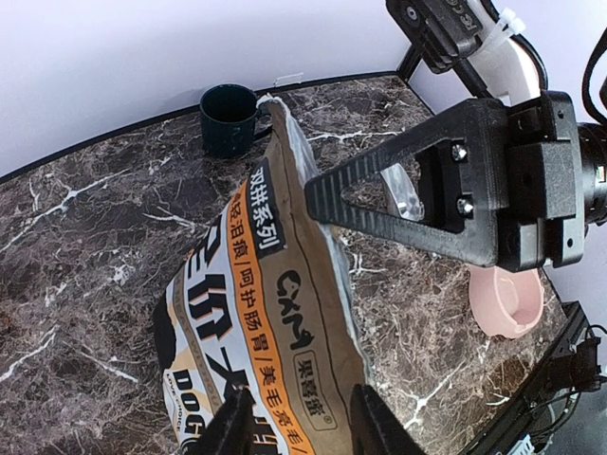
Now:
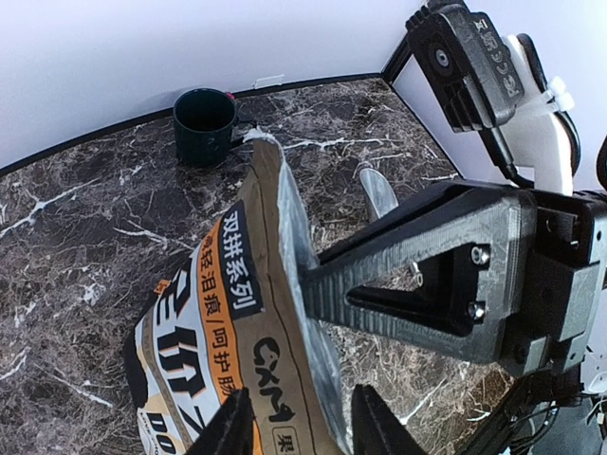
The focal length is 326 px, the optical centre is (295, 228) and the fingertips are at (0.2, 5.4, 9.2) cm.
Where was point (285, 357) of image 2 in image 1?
[306, 285]
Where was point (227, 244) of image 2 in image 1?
[253, 194]
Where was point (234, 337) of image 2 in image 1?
[260, 275]
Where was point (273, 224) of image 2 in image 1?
[291, 166]
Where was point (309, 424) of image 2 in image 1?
[327, 343]
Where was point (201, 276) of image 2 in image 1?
[230, 225]
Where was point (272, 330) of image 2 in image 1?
[294, 263]
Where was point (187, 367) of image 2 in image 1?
[215, 310]
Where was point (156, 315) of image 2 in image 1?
[188, 269]
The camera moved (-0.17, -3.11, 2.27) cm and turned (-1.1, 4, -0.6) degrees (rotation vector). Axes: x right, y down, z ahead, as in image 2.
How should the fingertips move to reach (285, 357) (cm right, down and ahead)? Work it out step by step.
Same point in image 1: (306, 285)
Lens distortion: too large to triangulate
Estimated depth ≈ 12.5 cm
Right of the camera ≈ -0.4 cm
Down from the camera ≈ 5.2 cm
From the fingertips = (right, down, depth) - fingertips = (-0.4, 5.2, 12.5) - (0.2, 5.4, 9.2) = (-0.6, -0.2, 3.3) cm
Between the fingers? no
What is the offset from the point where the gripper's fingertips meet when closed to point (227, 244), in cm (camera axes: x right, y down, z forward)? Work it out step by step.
Same point in image 1: (253, 194)
Lens distortion: small
With the camera's turn undone = (253, 194) rotated by (1.1, -4, 0.6) degrees = (230, 187)
Disparity in y = 187 - 244 = -57 px
Pixels from centre = 187 - 228 = -41 px
Depth = (focal length × move down - pixels from centre × move ahead) / disparity = (326 × (-3.11) - (-41) × 2.27) / (-57) = (-1013.86 - (-93.07)) / (-57) = -920.79 / (-57) = 16.2 cm
Right of the camera = (x - centre x) × depth / focal length = (227 - 295) × 16.2 / 326 = -3.4 cm
Down from the camera = (y - centre y) × depth / focal length = (244 - 228) × 16.2 / 326 = 0.8 cm
From the fingertips = (right, down, depth) - fingertips = (-3.4, 0.8, 16.2) - (0.2, 5.4, 9.2) = (-3.6, -4.6, 7.0) cm
Between the fingers? no
